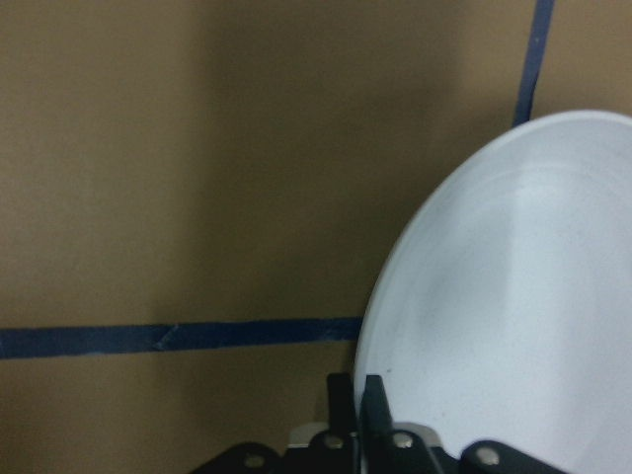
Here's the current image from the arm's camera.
Along the camera's viewing axis, the surface at (92, 421) is 16 cm out.
Along the camera's viewing axis, the surface at (214, 34) is 15 cm out.
The range from the camera to the surface at (118, 308) is 15 cm.
